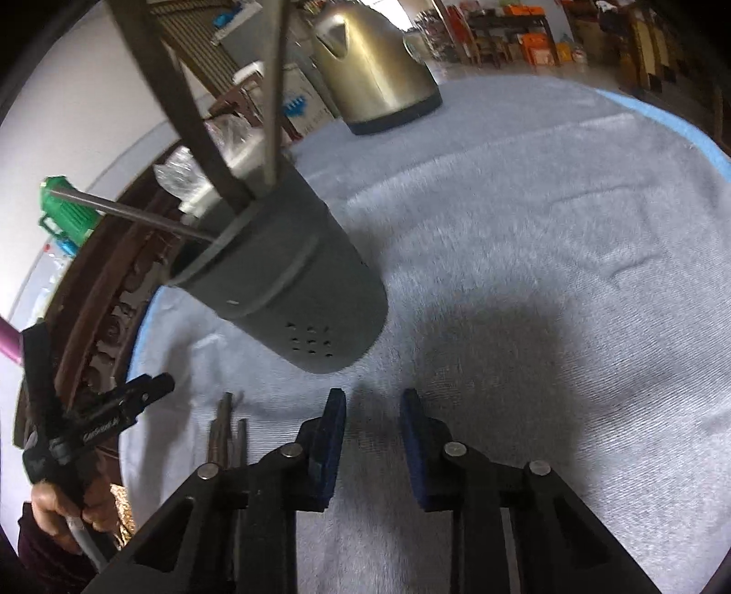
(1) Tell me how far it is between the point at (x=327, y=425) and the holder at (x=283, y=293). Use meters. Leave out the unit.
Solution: 0.055
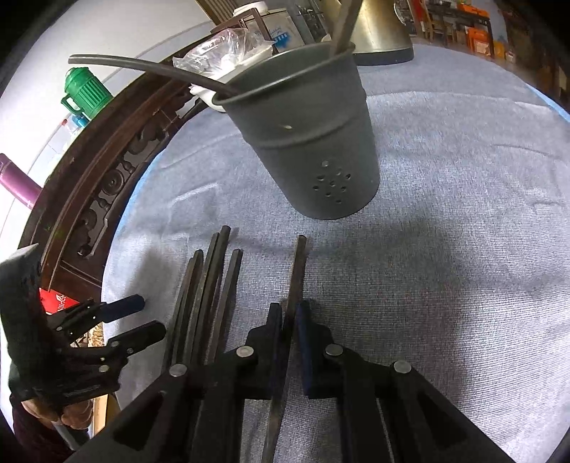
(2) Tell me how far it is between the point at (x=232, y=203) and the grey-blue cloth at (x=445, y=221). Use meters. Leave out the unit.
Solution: 0.181
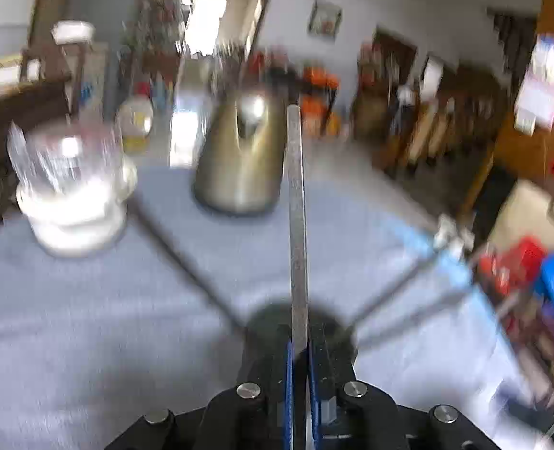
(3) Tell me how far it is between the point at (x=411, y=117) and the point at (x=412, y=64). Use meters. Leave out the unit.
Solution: 2.642
